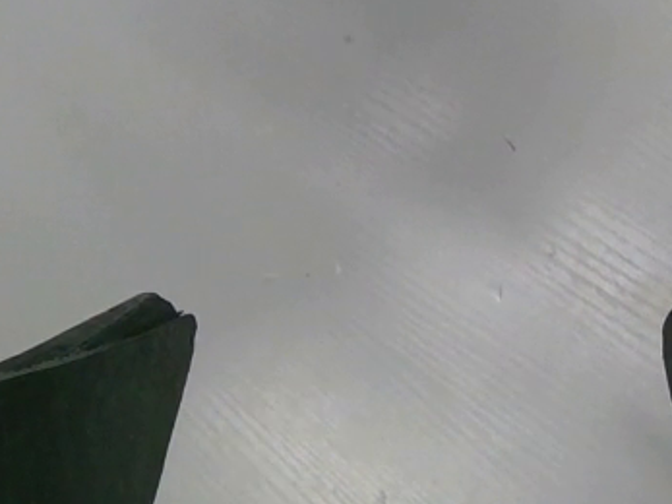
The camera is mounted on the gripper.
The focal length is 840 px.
Question: How far is point (x=66, y=99) from me, looking through this camera?
(A) 17.6 cm
(B) 27.3 cm
(C) 42.3 cm
(D) 65.6 cm
Answer: (C) 42.3 cm

Question: How far does the camera sit from point (x=465, y=274)?
(A) 114.6 cm
(B) 62.4 cm
(C) 34.0 cm
(D) 18.5 cm
Answer: (C) 34.0 cm

Question: I'd like to know which is nearer the camera: point (x=647, y=210) or point (x=95, y=497).
(A) point (x=647, y=210)
(B) point (x=95, y=497)
Answer: (B) point (x=95, y=497)

Question: distance from camera to point (x=206, y=431)?
(A) 16.8 cm
(B) 36.7 cm
Answer: (B) 36.7 cm

Question: Range to point (x=16, y=223)?
(A) 21.0 cm
(B) 41.9 cm
Answer: (B) 41.9 cm

